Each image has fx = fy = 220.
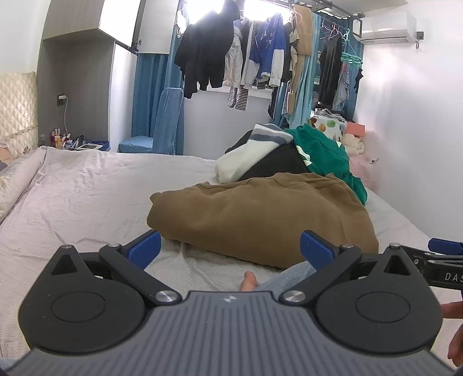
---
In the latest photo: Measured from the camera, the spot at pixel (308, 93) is 64.3 inches away.
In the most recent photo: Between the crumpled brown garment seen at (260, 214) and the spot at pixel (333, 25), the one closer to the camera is the crumpled brown garment seen at (260, 214).
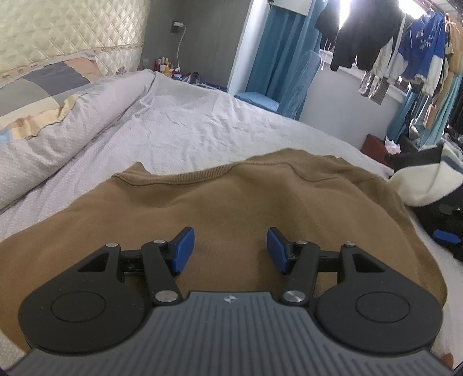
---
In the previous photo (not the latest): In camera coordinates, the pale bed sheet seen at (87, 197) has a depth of 25.6 inches.
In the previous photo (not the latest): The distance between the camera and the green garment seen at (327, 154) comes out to 28.4 inches.
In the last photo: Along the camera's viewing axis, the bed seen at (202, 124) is 23.9 inches out.
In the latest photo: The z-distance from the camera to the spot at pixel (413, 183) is 18.2 inches.
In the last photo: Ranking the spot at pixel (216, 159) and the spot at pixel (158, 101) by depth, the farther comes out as the spot at pixel (158, 101).
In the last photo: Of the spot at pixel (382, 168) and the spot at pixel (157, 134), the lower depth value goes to the spot at pixel (157, 134).
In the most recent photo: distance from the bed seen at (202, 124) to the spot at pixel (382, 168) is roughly 28.4 inches
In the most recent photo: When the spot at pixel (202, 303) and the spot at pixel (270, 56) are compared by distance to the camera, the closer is the spot at pixel (202, 303).
